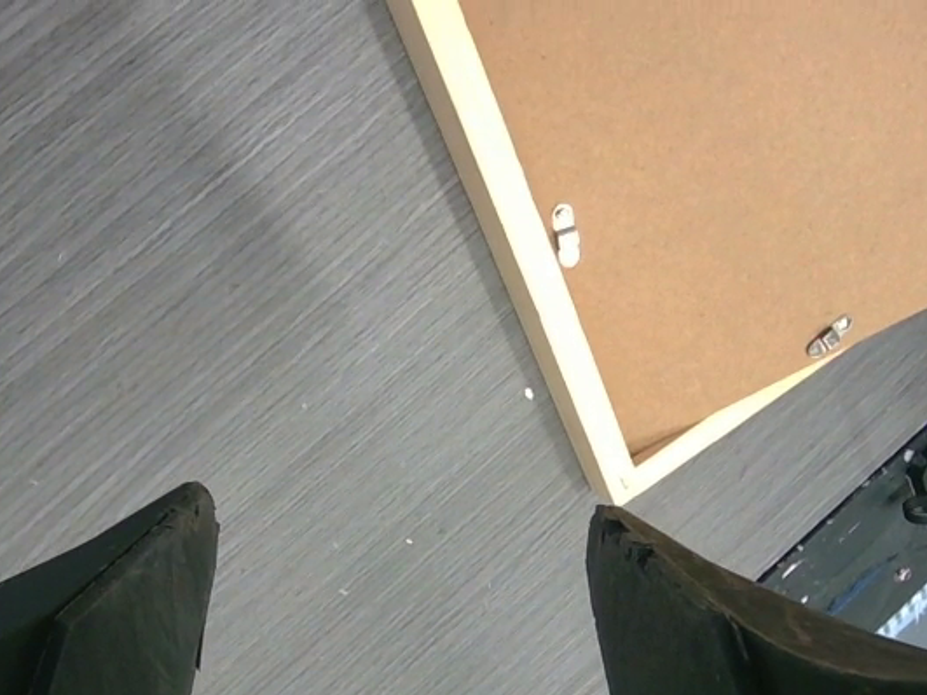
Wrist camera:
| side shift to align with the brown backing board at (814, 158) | 17.4 centimetres to the right |
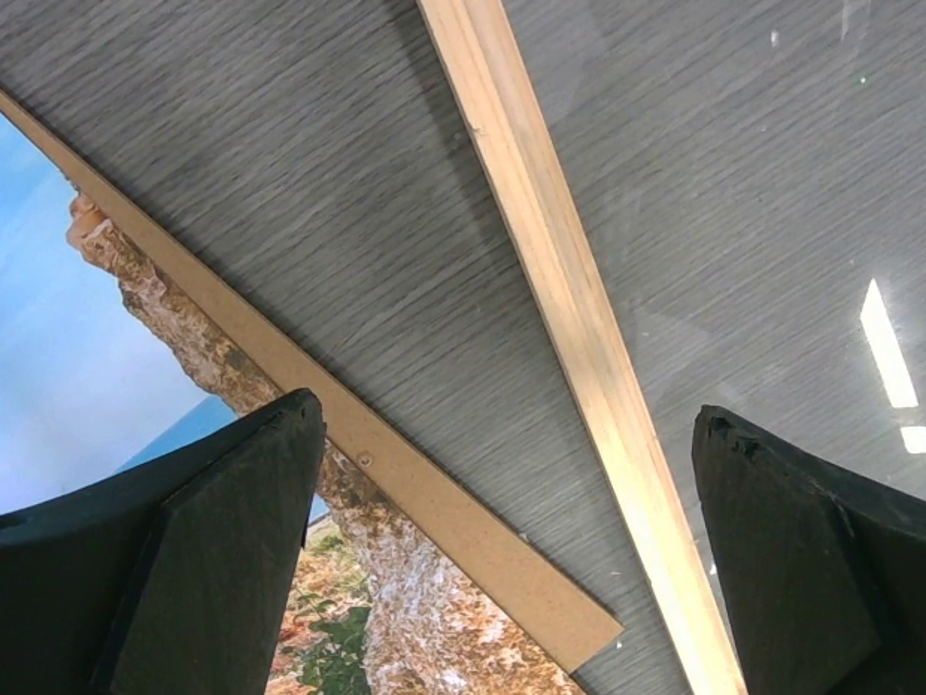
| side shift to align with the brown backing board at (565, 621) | 1.9 centimetres to the right |
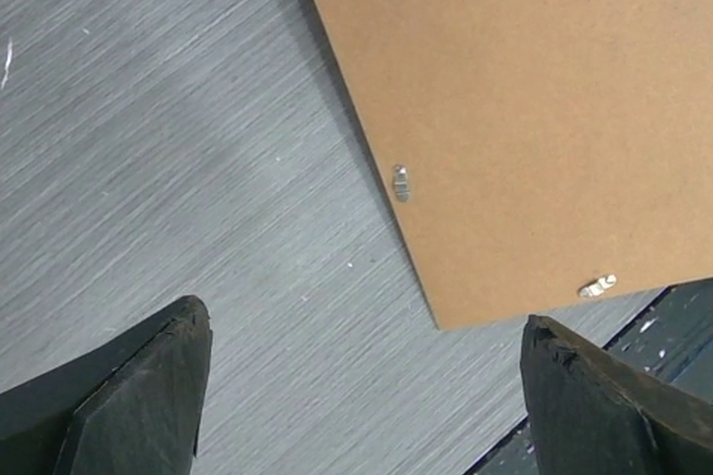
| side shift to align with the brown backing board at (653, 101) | 14.4 centimetres to the right |
